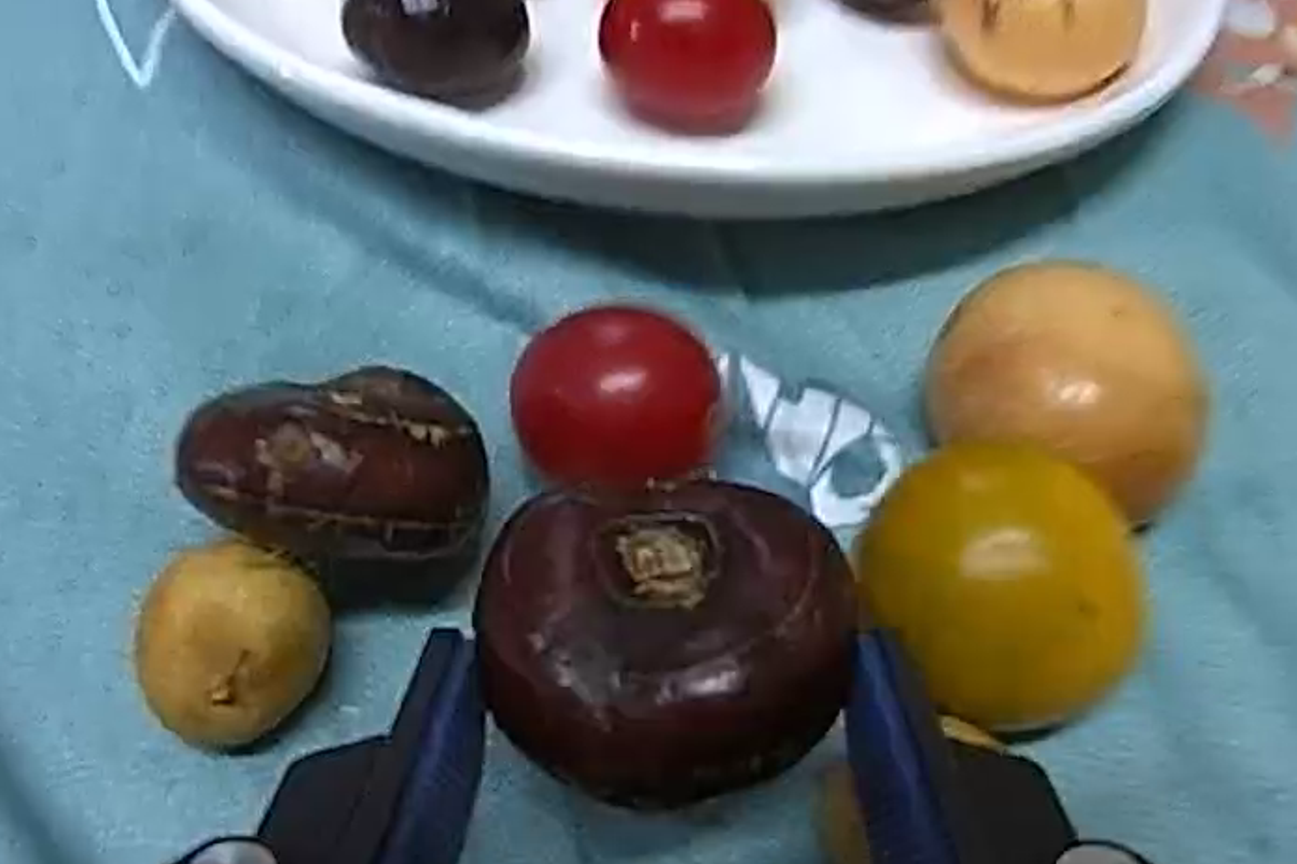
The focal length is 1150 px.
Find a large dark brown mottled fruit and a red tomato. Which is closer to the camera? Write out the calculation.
Large dark brown mottled fruit: at (665, 641), depth ≈ 11.2 cm
Red tomato: at (614, 396), depth ≈ 16.0 cm
Compare the depths: 11.2 < 16.0
Closer: large dark brown mottled fruit
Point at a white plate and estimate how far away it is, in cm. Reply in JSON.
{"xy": [863, 118], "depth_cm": 22.5}
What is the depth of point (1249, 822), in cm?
14.4
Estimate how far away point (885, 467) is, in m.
0.179
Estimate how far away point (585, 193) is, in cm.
18.7
